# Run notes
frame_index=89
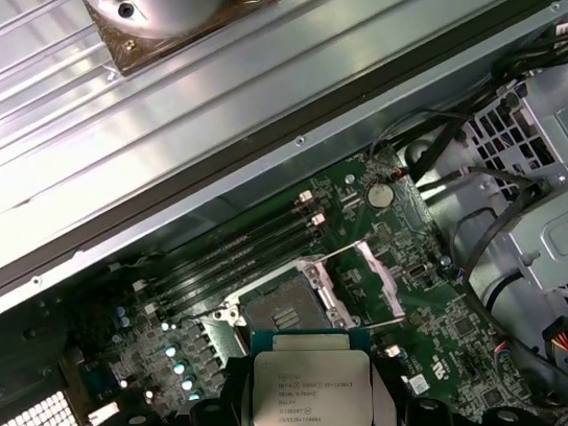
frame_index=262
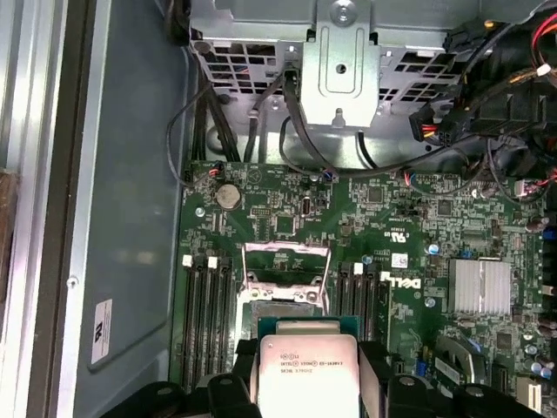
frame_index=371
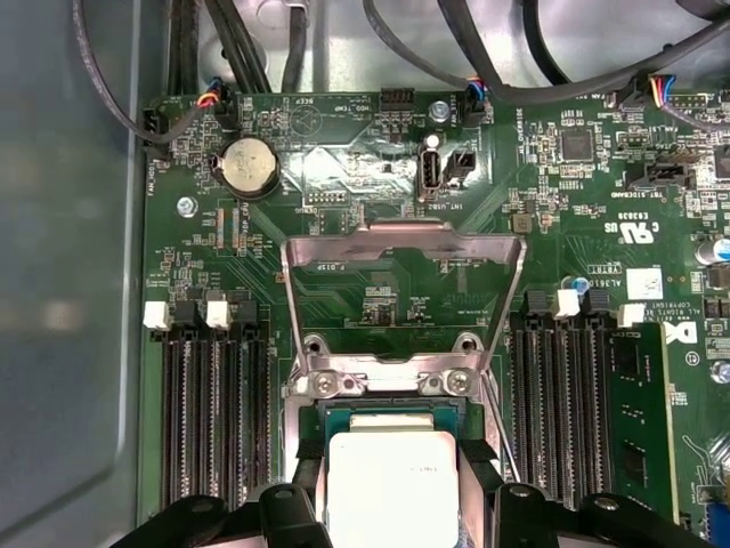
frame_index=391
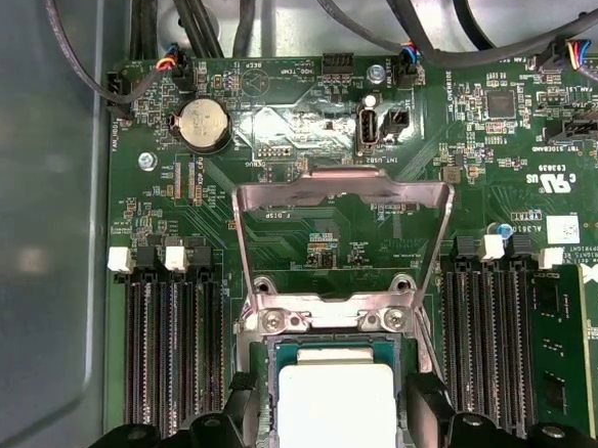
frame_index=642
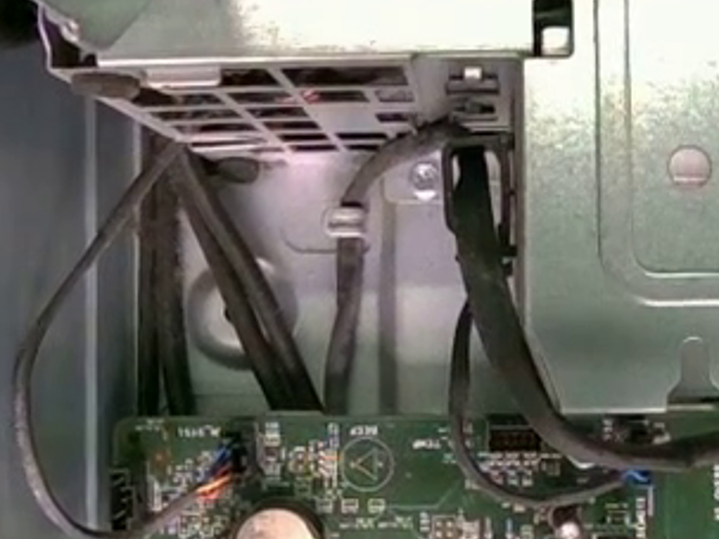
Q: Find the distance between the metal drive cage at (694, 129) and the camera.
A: 13.2cm
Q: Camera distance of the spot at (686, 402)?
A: 13.1cm
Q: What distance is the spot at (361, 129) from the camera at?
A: 20.1cm
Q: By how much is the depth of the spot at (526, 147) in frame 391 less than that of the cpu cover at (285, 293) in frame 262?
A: 11.4cm
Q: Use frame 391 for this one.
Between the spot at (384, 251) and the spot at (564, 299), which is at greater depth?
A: the spot at (384, 251)
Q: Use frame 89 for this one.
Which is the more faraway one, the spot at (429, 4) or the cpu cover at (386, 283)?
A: the spot at (429, 4)
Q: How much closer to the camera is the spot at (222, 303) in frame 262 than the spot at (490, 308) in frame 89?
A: 4.4cm
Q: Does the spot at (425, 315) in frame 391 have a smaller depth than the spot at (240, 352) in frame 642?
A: yes
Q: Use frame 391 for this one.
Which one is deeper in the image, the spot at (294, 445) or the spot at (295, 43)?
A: the spot at (295, 43)
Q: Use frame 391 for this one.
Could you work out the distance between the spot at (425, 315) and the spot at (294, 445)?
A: 6.9cm
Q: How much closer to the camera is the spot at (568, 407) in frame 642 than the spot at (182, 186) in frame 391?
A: 3.3cm
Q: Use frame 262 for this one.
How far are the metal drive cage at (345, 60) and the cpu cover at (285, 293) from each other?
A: 17.6cm
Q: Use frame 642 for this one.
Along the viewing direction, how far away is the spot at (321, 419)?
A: 22.1cm
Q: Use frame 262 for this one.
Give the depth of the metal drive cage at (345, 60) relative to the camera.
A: 21.3cm
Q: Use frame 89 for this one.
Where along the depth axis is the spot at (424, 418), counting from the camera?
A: 10.0cm
